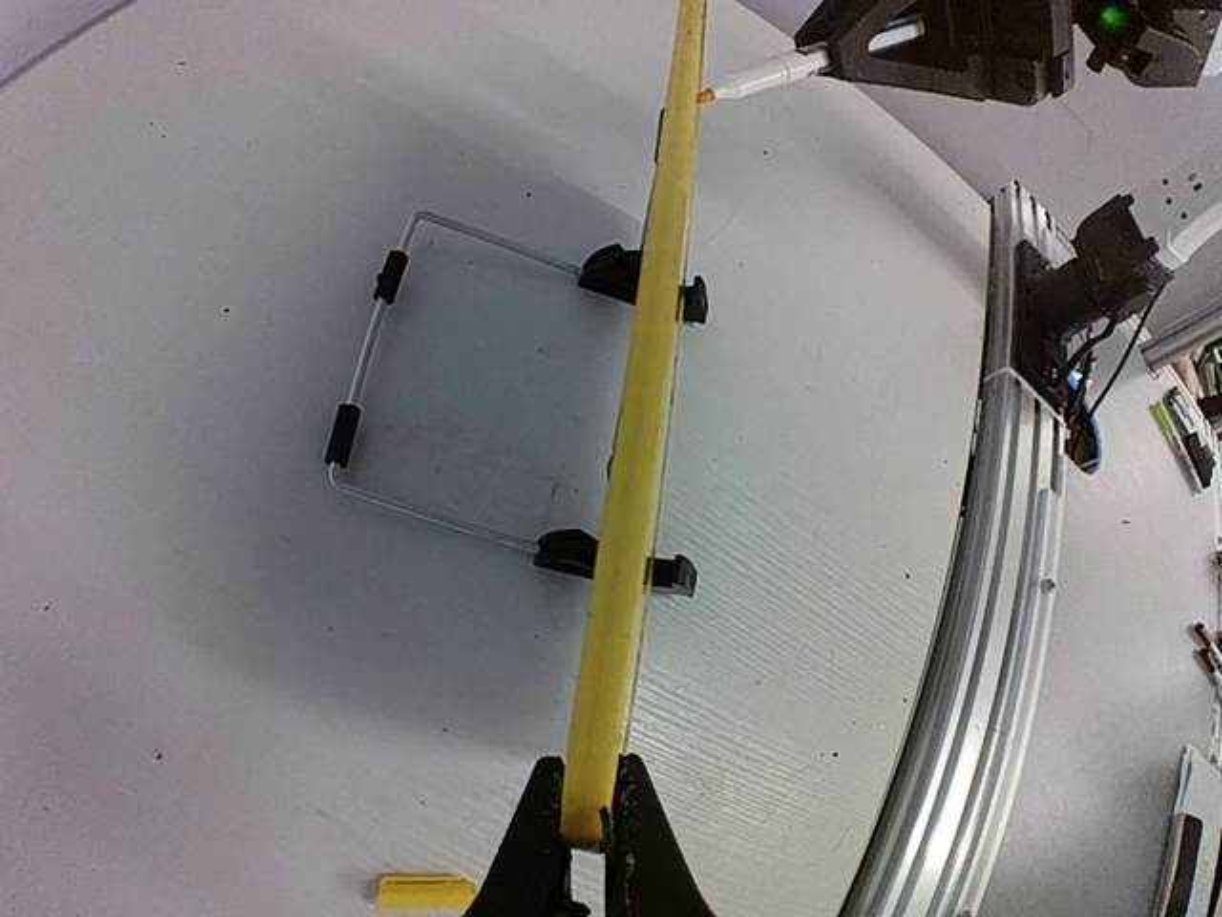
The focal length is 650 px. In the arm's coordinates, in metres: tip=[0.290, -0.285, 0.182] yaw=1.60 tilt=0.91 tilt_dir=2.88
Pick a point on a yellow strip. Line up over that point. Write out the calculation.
Yellow strip: at (617, 610)
Going straight down, the gripper lands at: (450, 736)
Gap right in the picture ≈ -0.008 m (measured in the arm's xy plane; from this camera angle, the point appears right of the landing spot)
Gap up in the picture ≈ 0.022 m
Picture right, in the arm's axes = (cos(yaw), sin(yaw)) = (cos(1.60), sin(1.60)) = (-0.029, 1.000)
Picture up, in the arm's axes = (-sin(yaw), cos(yaw)) = (-1.000, -0.029)
Move = gap right * picture right + gap up * picture up = -0.008 * (-0.029, 1.000) + 0.022 * (-1.000, -0.029) = (-0.022, -0.009) m
Goal = tip + move = (0.290, -0.285) + (-0.022, -0.009) = (0.268, -0.294) m
Length of the move = sqrt((-0.022)^2 + (-0.009)^2) = 0.024 m
Lined up already (within 0.02 m)? 0.024 >= 0.02, so no
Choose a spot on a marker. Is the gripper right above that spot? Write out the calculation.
Marker: at (787, 67)
Going straight down, the gripper lands at: (450, 736)
Gap right in the picture ≈ 0.060 m
Gap up in the picture ≈ 0.190 m
Picture right, in the arm's axes = (cos(yaw), sin(yaw)) = (cos(1.60), sin(1.60)) = (-0.029, 1.000)
Picture up, in the arm's axes = (-sin(yaw), cos(yaw)) = (-1.000, -0.029)
Move = gap right * picture right + gap up * picture up = 0.060 * (-0.029, 1.000) + 0.190 * (-1.000, -0.029) = (-0.192, 0.054) m
Goal = tip + move = (0.290, -0.285) + (-0.192, 0.054) = (0.098, -0.231) m
Length of the move = sqrt((-0.192)^2 + 0.054^2) = 0.199 m
Lined up (within 0.02 m)? 0.199 >= 0.02, so no
